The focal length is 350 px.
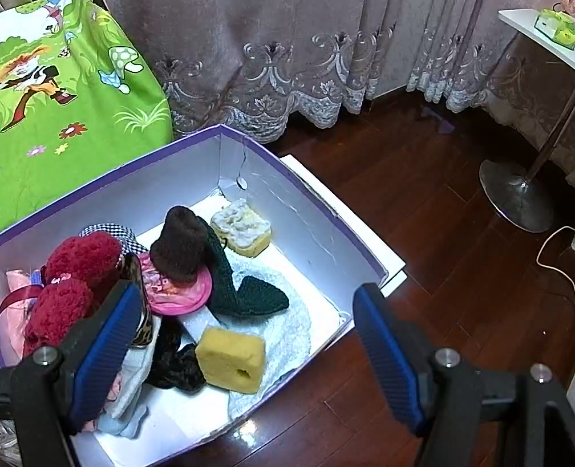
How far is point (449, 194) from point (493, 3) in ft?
2.74

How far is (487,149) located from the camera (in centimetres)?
148.2

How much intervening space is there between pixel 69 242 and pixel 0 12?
0.72 metres

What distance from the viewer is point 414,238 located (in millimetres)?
1143

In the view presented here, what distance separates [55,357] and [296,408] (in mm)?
848

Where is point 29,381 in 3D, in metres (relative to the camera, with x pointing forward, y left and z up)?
(0.059, 0.056, -0.036)

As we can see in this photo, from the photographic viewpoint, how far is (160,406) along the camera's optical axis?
29.5 cm

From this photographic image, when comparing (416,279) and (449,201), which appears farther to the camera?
(449,201)

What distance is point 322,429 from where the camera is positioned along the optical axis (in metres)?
0.78

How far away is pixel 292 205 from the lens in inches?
14.39

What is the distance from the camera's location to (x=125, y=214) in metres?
0.36

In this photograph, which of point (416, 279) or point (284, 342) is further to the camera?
point (416, 279)

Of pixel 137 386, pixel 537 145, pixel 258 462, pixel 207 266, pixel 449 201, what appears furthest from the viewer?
pixel 537 145

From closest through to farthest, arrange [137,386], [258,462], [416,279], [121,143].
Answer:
1. [137,386]
2. [121,143]
3. [258,462]
4. [416,279]

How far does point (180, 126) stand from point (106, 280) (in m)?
0.82

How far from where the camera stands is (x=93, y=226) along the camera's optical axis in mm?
335

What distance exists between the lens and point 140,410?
27.4 cm

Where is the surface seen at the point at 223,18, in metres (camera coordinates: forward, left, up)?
(0.753, 0.150, 0.538)

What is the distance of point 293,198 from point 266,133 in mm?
805

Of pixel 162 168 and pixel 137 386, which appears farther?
pixel 162 168

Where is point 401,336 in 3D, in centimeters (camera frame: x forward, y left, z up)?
(9.1, -3.2, -2.9)

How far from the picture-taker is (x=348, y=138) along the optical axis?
1.36 m

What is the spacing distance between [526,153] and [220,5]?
1.56m
